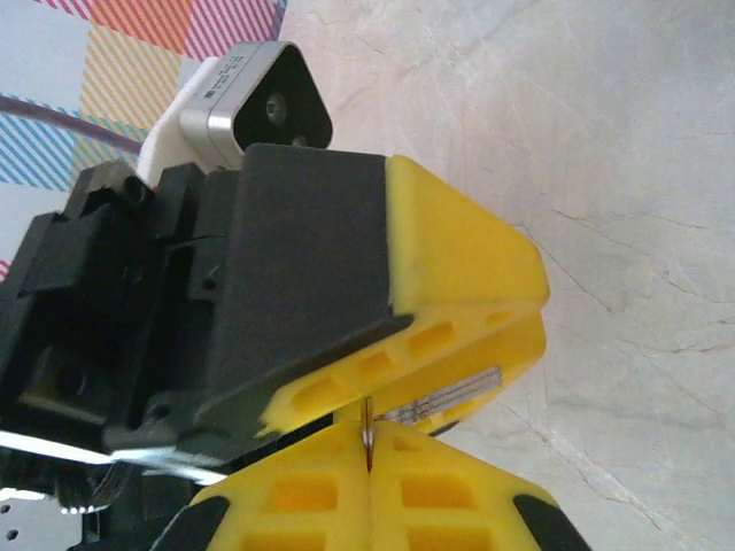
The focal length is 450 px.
Tell me the distance from the viewpoint to the ridged metal strip located at (442, 397). Round it. Answer in a sentence.

From the look of it, the ridged metal strip located at (442, 397) is 11 centimetres from the camera.

For this image, determine the depth of the key located at (368, 433). Round it. Answer in a sentence.

The key located at (368, 433) sits 8 centimetres from the camera.

Along the viewing direction, how far away is the spot at (601, 96)? Round it. Answer in a sentence.

From where the picture was taken, the spot at (601, 96) is about 20 centimetres away.

Distance of the spot at (23, 141) from the lens? Round it. Answer in a sentence.

The spot at (23, 141) is at a depth of 45 centimetres.

Where along the depth axis is the spot at (696, 57), counting from the camera? Round it. Answer in a sentence.

The camera's distance to the spot at (696, 57) comes out to 17 centimetres.

